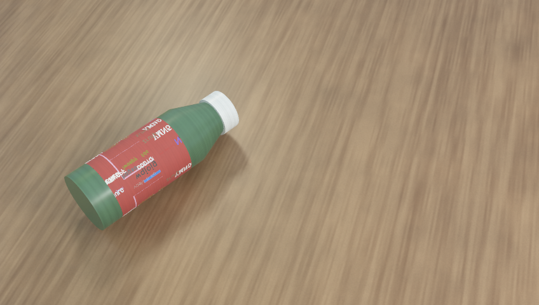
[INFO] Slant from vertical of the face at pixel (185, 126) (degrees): 63 deg
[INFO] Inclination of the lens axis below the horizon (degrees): 48 deg
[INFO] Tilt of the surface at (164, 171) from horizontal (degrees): 77 deg
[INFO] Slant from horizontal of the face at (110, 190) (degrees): 48 deg
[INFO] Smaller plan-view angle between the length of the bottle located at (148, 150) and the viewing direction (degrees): 51 deg
